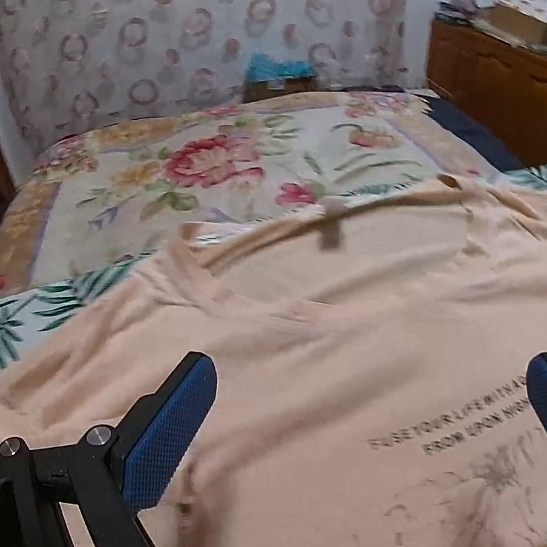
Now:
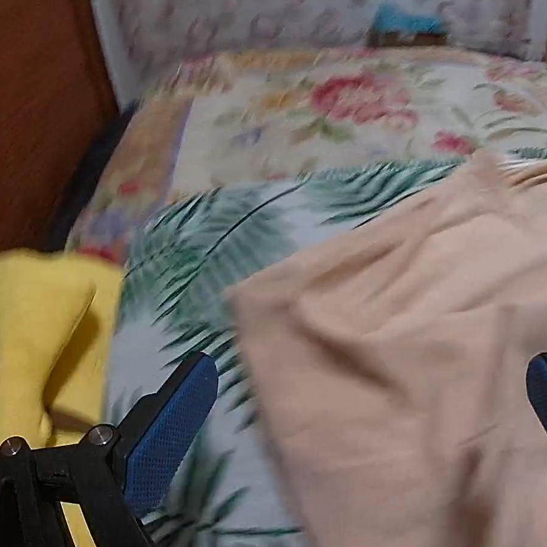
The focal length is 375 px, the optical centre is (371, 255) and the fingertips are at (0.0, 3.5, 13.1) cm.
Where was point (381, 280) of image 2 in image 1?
[56, 393]
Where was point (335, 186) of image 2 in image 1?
[63, 290]
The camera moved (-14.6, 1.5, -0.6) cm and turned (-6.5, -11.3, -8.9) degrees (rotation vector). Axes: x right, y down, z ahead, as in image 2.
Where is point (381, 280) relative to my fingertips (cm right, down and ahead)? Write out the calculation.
In image 1: (56, 393)
Lens distortion: too large to triangulate
Depth ≈ 18.2 cm
Right of the camera = (x - centre x) * depth / focal length = (381 - 371) * 18.2 / 375 = 0.5 cm
Down from the camera = (y - centre y) * depth / focal length = (280 - 255) * 18.2 / 375 = 1.2 cm
From the fingertips = (right, down, depth) - fingertips = (0.5, 1.2, 18.2) - (0.0, 3.5, 13.1) = (0.5, -2.3, 5.1) cm
Between the fingers? no
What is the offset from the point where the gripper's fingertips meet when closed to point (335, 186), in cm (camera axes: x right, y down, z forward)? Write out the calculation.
In image 1: (63, 290)
Lens distortion: too large to triangulate
Depth ≈ 22.8 cm
Right of the camera = (x - centre x) * depth / focal length = (335 - 371) * 22.8 / 375 = -2.2 cm
Down from the camera = (y - centre y) * depth / focal length = (186 - 255) * 22.8 / 375 = -4.2 cm
From the fingertips = (right, down, depth) - fingertips = (-2.2, -4.2, 22.8) - (0.0, 3.5, 13.1) = (-2.2, -7.7, 9.7) cm
Between the fingers? no
